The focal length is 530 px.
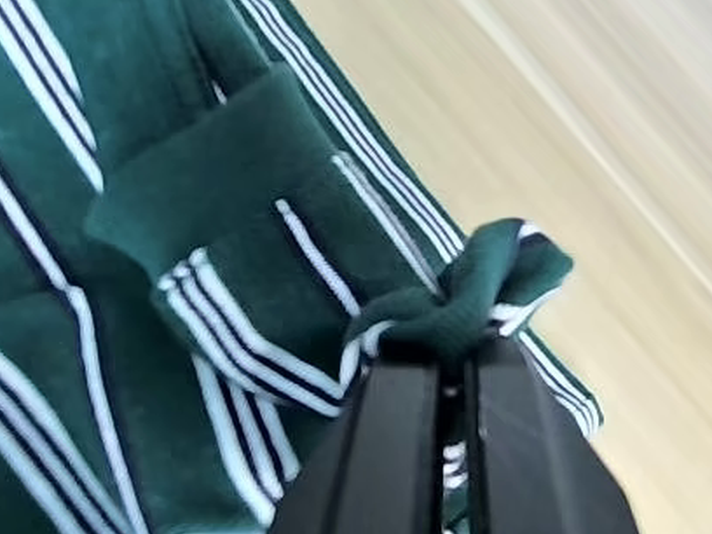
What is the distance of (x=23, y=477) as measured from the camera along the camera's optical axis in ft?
0.398

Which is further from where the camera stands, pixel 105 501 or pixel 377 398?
pixel 105 501

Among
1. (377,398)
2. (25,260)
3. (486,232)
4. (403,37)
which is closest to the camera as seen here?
(377,398)

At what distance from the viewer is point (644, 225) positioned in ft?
0.815

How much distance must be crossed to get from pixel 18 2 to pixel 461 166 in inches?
5.93

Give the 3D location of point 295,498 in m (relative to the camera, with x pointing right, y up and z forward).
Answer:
(-0.007, -0.028, 0.063)

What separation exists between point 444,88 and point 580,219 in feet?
0.271

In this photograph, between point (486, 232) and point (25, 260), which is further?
point (25, 260)

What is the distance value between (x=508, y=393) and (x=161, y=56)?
15.0cm

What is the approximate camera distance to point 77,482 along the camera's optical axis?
0.405 ft

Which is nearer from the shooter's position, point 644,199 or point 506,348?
point 506,348

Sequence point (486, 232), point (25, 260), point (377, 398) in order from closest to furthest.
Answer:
point (377, 398)
point (486, 232)
point (25, 260)

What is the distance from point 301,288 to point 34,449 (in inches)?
2.74

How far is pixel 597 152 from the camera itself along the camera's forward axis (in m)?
0.262

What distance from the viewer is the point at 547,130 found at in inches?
9.91

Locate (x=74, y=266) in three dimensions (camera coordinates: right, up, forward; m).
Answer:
(-0.072, 0.000, 0.143)

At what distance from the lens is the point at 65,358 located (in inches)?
5.21

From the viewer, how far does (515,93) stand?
0.256 metres

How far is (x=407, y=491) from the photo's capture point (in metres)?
0.060

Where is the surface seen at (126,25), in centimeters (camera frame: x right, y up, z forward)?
(-6.9, 7.2, 17.2)

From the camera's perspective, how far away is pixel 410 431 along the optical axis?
0.218 feet

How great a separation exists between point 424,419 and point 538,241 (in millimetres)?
48
